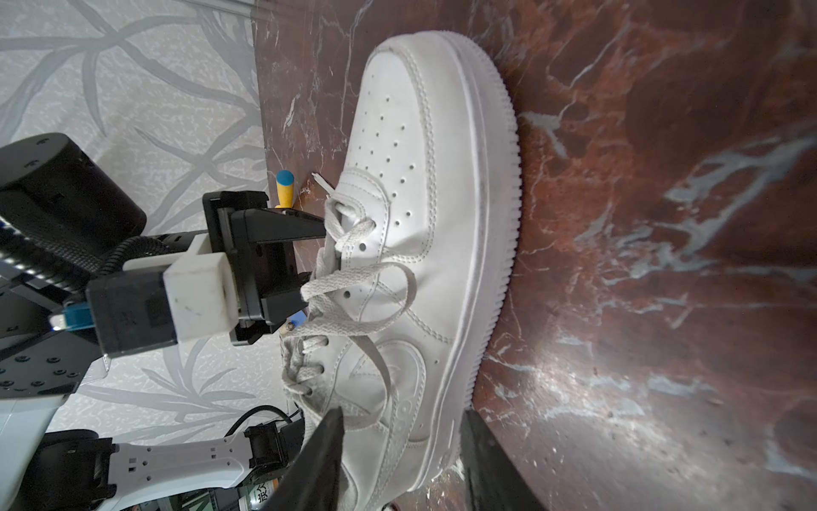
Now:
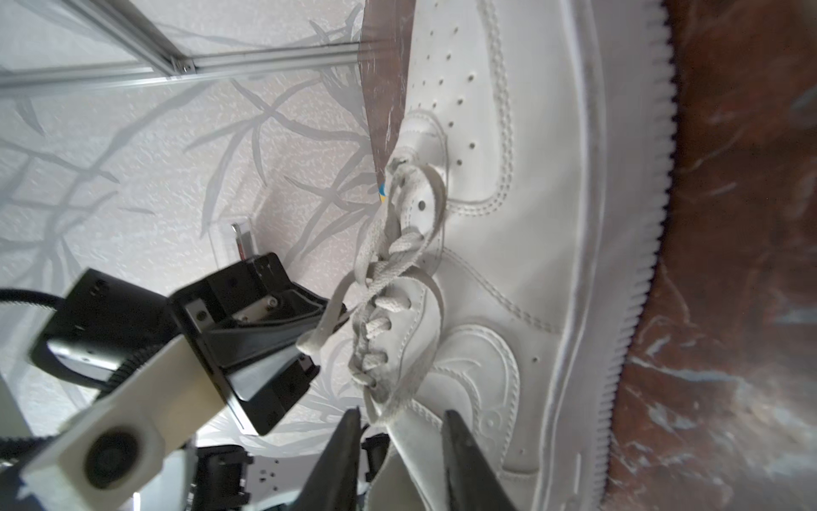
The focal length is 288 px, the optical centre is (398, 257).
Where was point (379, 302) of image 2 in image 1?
[319, 323]
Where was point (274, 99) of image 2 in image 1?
[124, 23]
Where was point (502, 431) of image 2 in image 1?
[411, 413]
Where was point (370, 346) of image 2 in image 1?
[306, 360]
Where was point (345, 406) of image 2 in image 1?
[213, 403]
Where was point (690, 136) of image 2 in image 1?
[530, 233]
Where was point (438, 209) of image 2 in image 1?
[377, 253]
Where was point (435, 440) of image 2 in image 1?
[361, 430]
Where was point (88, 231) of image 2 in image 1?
out of view
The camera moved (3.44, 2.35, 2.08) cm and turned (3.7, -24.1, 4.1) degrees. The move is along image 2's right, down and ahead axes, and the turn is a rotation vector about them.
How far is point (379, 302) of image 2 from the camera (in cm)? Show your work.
Same point in image 1: (319, 323)
Lens distortion: small
With the camera's turn undone = (319, 323) rotated by (-3.7, 24.1, -4.1) degrees = (448, 343)
Shift in x = 448 − 379 = 69 px
Pixels from centre = 448 − 398 = 50 px
Depth = (focal length × move right − pixels from centre × move ahead) ÷ shift = (288 × 3.44 − 50 × 2.08) ÷ 69 = (990.72 − 104) ÷ 69 = 886.72 ÷ 69 = 12.9 cm
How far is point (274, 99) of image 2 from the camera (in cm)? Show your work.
Same point in image 1: (124, 23)
Lens distortion: small, but non-square pixels can throw off triangulation
Depth ≈ 67.9 cm
